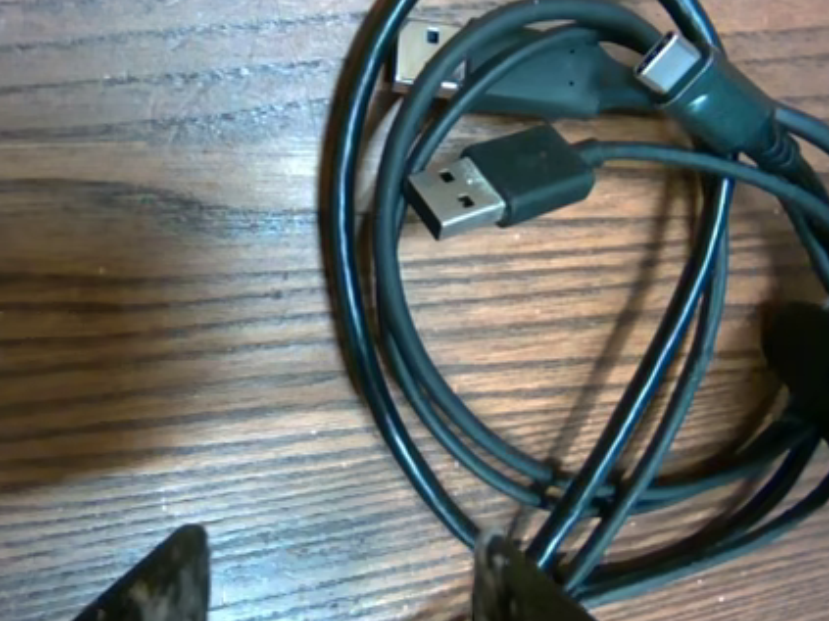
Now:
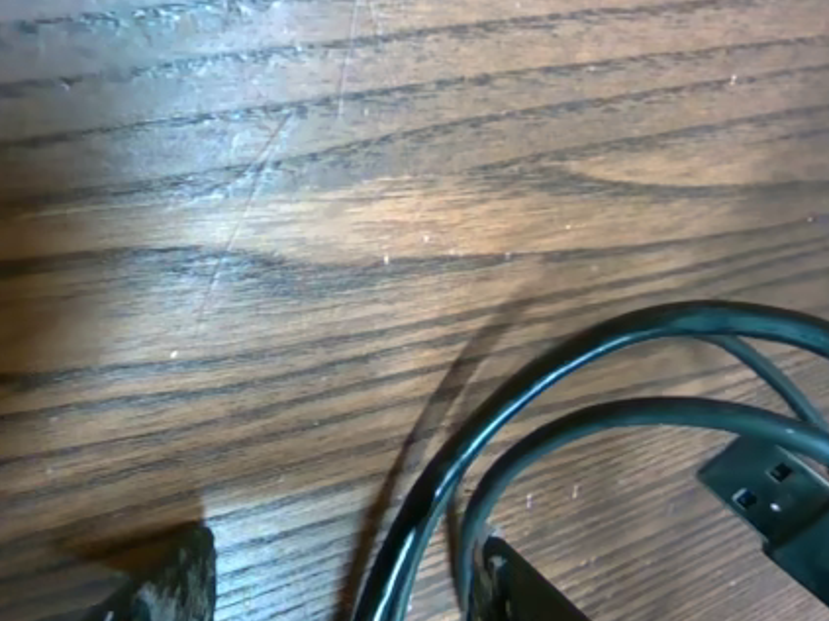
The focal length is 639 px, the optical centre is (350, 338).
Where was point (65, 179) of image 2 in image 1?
[19, 121]
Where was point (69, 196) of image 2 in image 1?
[23, 135]
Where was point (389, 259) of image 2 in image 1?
[297, 208]
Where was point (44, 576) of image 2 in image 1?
out of view
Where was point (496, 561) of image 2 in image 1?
on the gripper
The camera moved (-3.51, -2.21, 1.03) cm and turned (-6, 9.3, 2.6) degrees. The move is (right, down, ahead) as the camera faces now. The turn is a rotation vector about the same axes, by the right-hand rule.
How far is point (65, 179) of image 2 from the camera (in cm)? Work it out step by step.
Match in image 1: (19, 121)
Lens distortion: small
Without the rotation = (19, 121) rotated by (6, -9.3, -2.6) degrees = (-159, 34)
Disparity in x = -159 − 65 = -224 px
Pixels from centre = -159 − 350 = -509 px
Depth = (focal length × move right − pixels from centre × move ahead) ÷ disparity = (639 × (-3.51) − (-509) × 1.03) ÷ (-224) = (-2242.89 − (-524.27)) ÷ (-224) = -1718.62 ÷ (-224) = 7.7 cm
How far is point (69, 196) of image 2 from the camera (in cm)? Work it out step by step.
Match in image 1: (23, 135)
Lens distortion: small
Without the rotation = (23, 135) rotated by (6, -9.3, -2.6) degrees = (-152, 51)
Disparity in x = -152 − 69 = -221 px
Pixels from centre = -152 − 350 = -502 px
Depth = (focal length × move right − pixels from centre × move ahead) ÷ disparity = (639 × (-3.51) − (-502) × 1.03) ÷ (-221) = (-2242.89 − (-517.06)) ÷ (-221) = -1725.83 ÷ (-221) = 7.8 cm
